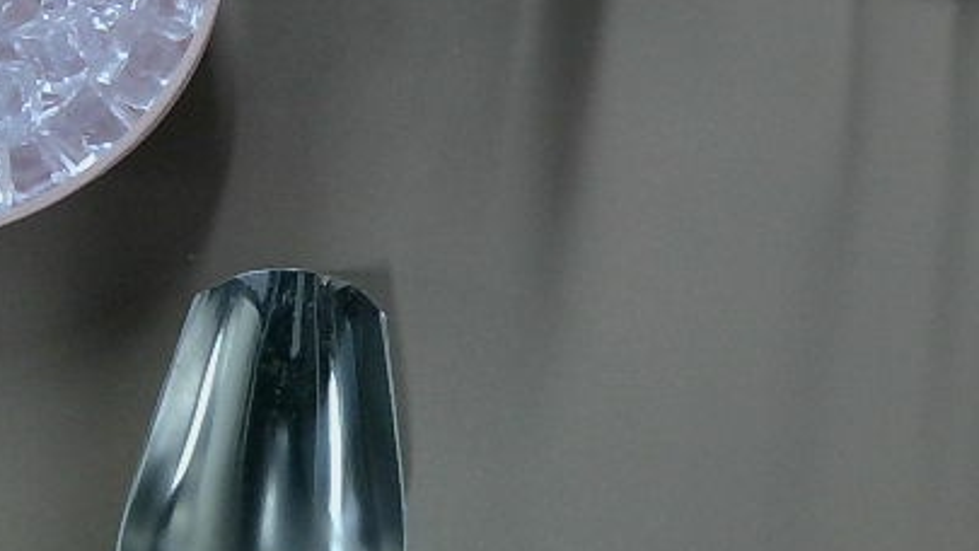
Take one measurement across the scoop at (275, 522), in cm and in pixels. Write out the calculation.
Physical size ~ 9.5 cm
Opposite edges: (122, 522), (402, 522)
Size in the image = 402 - 122 = 280 px
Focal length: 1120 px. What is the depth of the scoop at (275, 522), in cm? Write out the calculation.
Depth = focal length * physical size / size in the image = 1120 * 9.5 / 280 = 38.0 cm
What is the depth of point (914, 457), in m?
0.430
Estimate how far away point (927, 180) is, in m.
0.438
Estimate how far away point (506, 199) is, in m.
0.431
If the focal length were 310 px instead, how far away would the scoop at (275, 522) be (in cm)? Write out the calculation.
Depth = focal length * physical size / size in the image = 310 * 9.5 / 280 = 10.5 cm
